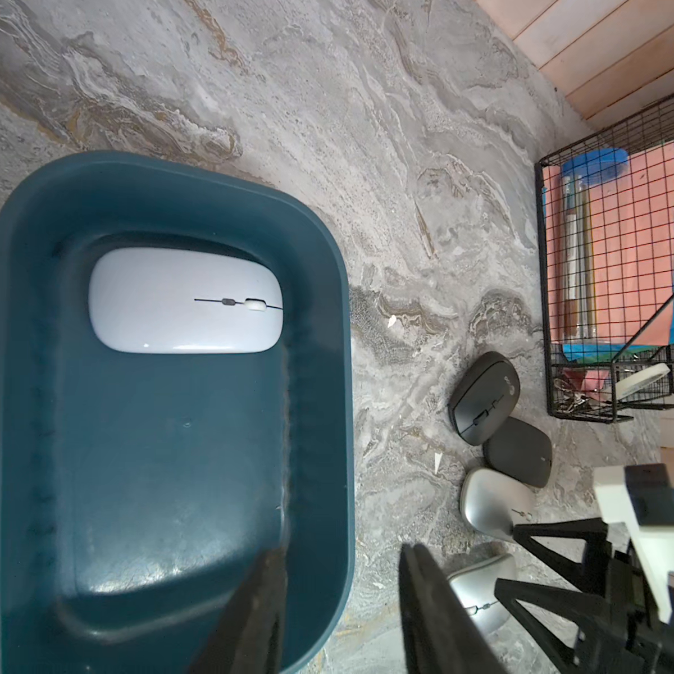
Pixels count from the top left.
How far left or right of the fingertips is the white mouse?
left by 8.9 cm
In the left-right direction, how far is the storage box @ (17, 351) from the fingers?
left by 13.6 cm
How far does the hand have to reach forward to get level with the white mouse?
14.3 cm
Moving forward 10 cm along where it's aimed, does the hand stay short of the storage box?
nope
